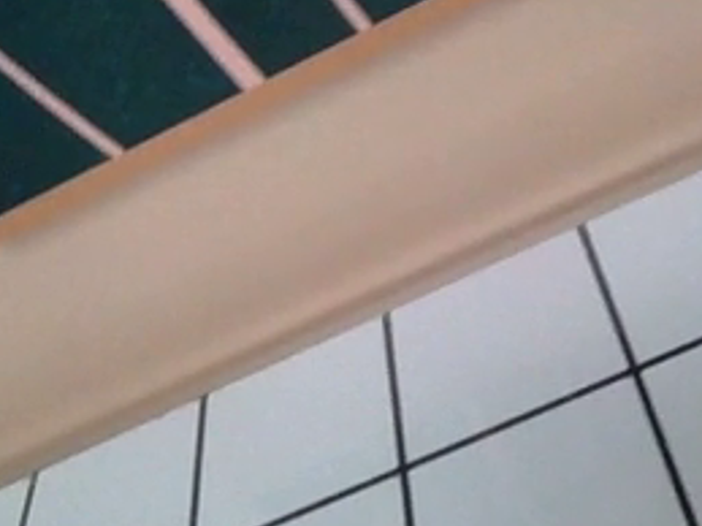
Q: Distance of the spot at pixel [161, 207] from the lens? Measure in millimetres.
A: 511 mm
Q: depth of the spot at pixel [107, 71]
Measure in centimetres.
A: 47.3 cm
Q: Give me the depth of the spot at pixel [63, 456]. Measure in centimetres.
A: 55.8 cm
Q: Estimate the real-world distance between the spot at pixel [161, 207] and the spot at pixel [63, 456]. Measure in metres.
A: 0.144 m
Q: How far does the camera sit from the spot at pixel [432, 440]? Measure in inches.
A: 16.9 in
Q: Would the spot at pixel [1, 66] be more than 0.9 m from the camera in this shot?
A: no
